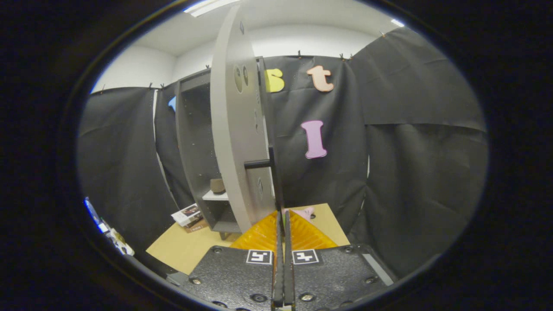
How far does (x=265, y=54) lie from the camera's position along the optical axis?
86.5 cm

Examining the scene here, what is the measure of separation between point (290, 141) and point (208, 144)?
547 millimetres

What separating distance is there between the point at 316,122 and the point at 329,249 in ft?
3.137

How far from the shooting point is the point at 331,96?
881 millimetres

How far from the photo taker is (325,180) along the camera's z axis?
999 mm

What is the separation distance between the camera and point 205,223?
721 mm

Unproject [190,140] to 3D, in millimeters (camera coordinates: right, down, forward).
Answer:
(-413, -87, 536)

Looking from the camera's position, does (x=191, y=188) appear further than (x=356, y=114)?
No

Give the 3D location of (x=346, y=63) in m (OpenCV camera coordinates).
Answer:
(0.556, -0.905, 0.793)

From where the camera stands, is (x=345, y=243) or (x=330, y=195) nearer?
(x=345, y=243)

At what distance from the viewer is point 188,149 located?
0.521 meters

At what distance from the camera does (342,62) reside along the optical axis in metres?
0.797

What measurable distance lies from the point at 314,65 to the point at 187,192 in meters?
1.629

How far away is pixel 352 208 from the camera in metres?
1.016

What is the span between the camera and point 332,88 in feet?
2.849

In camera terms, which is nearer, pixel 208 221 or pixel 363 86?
pixel 208 221

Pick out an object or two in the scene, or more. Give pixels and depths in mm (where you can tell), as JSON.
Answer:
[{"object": "thin black handle", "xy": [272, 163]}, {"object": "grey shoe cabinet", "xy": [190, 142], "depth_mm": 536}, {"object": "tan table", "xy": [181, 250]}, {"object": "white shelf", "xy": [215, 196], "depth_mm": 544}]

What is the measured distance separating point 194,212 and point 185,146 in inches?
21.05
